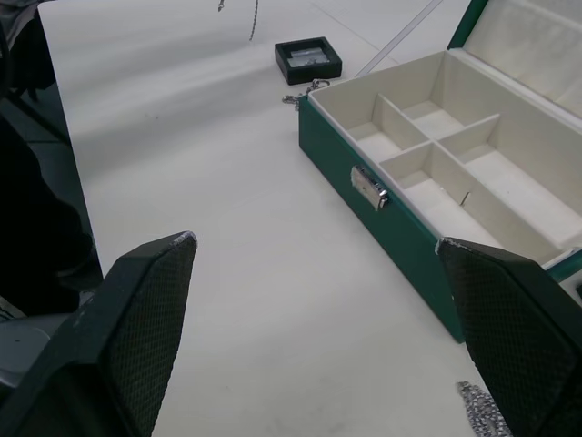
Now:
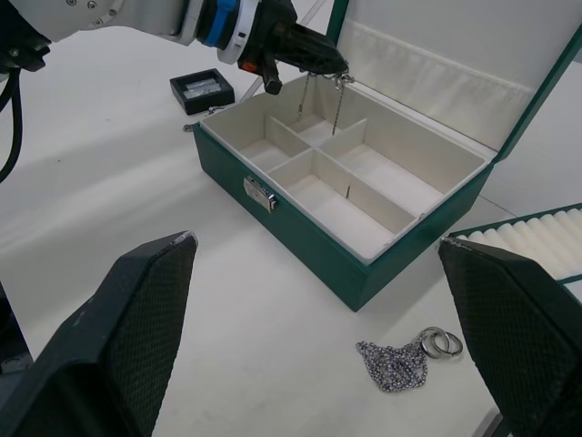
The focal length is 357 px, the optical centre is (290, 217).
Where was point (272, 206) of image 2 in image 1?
[381, 204]
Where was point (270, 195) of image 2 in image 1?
[382, 190]
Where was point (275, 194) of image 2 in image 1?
[386, 189]
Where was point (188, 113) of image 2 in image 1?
[290, 83]
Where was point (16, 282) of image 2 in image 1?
[107, 236]
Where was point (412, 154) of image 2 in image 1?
[552, 165]
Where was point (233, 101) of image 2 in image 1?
[339, 75]
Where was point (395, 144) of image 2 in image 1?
[530, 149]
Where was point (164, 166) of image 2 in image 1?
[260, 137]
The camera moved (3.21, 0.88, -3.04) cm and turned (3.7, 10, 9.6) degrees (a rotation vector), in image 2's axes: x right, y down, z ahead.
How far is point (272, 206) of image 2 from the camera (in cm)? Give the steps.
In image 1: (381, 204)
Lens distortion: small
With the camera's turn undone = (381, 204) rotated by (-3.7, -10, -9.6) degrees = (316, 218)
Shift in x = 316 - 272 = 44 px
Pixels from centre = 316 - 290 = 26 px
Depth = (focal length * move right - pixels from centre * move ahead) / shift = (357 * 3.21 - 26 * (-3.04)) / 44 = (1145.97 - (-79.04)) / 44 = 1225.01 / 44 = 27.8 cm
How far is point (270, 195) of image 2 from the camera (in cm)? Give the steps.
In image 1: (382, 190)
Lens distortion: small
With the camera's turn undone = (382, 190) rotated by (-3.7, -10, -9.6) degrees = (314, 204)
Shift in x = 314 - 270 = 44 px
Pixels from centre = 314 - 290 = 24 px
Depth = (focal length * move right - pixels from centre * move ahead) / shift = (357 * 3.21 - 24 * (-3.04)) / 44 = (1145.97 - (-72.96)) / 44 = 1218.93 / 44 = 27.7 cm
